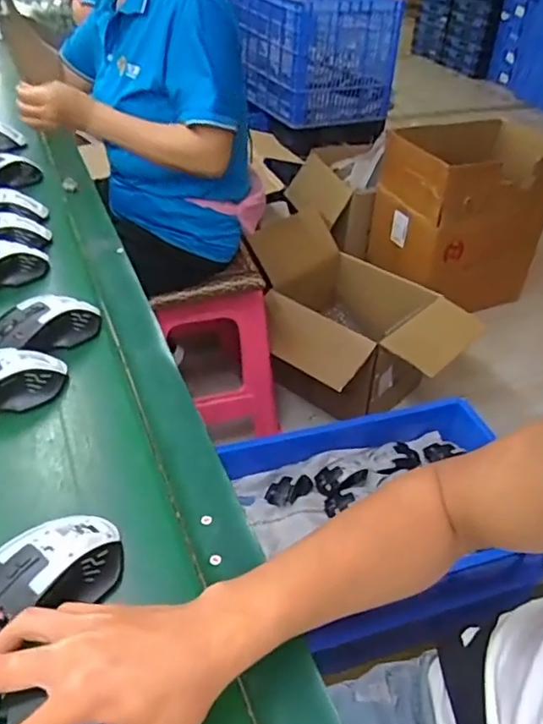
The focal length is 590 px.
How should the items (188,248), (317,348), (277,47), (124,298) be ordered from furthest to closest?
1. (277,47)
2. (317,348)
3. (188,248)
4. (124,298)

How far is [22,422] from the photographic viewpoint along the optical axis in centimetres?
56.8

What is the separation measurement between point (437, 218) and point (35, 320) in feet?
4.635

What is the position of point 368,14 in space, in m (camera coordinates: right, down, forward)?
(0.348, -1.230, 2.191)

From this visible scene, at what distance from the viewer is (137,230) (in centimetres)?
115.4

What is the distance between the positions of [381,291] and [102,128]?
0.909m

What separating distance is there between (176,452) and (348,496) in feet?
2.222

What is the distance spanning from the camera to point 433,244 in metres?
1.845

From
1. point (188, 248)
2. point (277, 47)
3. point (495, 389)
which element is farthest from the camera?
point (277, 47)

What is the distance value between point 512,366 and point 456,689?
149.6 centimetres

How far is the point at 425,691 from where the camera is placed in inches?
19.22

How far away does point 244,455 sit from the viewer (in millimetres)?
1180

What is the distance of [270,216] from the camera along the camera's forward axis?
2.062m

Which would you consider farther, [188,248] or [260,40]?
[260,40]

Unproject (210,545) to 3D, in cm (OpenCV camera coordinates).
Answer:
(-4.8, 14.3, 44.5)

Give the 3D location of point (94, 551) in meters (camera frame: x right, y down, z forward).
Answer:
(-0.126, 0.135, 0.411)

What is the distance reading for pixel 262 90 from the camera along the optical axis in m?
2.308

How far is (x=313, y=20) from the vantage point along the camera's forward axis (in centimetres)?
214.5

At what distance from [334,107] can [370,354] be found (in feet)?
4.021

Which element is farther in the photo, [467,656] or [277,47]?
[277,47]

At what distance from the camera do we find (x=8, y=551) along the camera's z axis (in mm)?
400

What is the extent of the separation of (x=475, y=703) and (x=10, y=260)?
0.695 meters

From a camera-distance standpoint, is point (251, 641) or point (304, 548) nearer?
point (251, 641)
